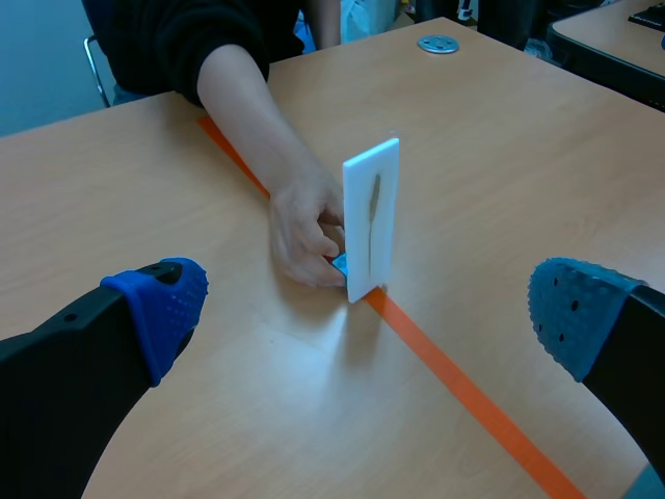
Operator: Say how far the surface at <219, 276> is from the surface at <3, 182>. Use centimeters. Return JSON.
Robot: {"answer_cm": 29.3}
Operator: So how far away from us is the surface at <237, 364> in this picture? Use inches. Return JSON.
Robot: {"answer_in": 12.8}
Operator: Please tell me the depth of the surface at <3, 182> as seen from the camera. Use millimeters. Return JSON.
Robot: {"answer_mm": 453}
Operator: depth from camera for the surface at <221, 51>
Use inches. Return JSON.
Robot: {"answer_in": 17.6}
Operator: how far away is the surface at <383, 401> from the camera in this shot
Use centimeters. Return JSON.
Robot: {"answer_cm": 31.1}
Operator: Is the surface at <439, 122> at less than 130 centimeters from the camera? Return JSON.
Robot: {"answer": true}
